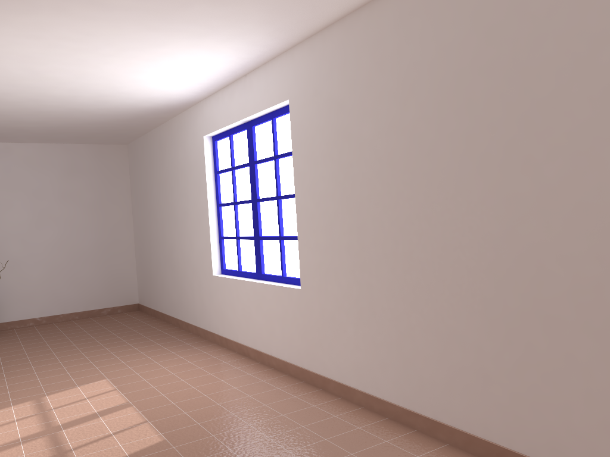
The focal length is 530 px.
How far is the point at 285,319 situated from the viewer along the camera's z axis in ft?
13.9

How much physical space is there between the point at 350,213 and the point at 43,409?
2.59 meters

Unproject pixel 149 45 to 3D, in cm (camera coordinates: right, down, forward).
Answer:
(-106, -126, 363)

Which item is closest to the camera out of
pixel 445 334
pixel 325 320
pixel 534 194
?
pixel 534 194

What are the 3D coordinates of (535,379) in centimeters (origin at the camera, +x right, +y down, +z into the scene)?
(103, 67, 236)

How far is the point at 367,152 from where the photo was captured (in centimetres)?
323

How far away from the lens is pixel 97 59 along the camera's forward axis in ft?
12.7

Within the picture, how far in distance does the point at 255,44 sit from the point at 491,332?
2.50m

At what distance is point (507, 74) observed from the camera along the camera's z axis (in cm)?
237

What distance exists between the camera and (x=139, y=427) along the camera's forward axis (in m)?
3.32

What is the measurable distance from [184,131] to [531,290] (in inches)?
174

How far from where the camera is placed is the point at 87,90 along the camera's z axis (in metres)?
4.68

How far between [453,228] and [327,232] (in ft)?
3.70

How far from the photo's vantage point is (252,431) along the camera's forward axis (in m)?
3.14

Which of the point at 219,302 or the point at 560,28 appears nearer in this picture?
the point at 560,28

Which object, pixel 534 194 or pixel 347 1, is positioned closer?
pixel 534 194

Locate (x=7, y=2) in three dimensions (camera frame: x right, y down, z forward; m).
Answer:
(-1.58, -1.20, 2.81)

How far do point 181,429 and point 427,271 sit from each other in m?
1.77

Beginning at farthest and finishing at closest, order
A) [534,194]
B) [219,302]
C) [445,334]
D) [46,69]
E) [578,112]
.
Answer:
[219,302] > [46,69] > [445,334] > [534,194] > [578,112]

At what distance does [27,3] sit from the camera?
9.31 feet

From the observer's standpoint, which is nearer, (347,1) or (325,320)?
(347,1)

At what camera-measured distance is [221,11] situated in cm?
311

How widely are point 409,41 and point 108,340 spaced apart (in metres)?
4.75
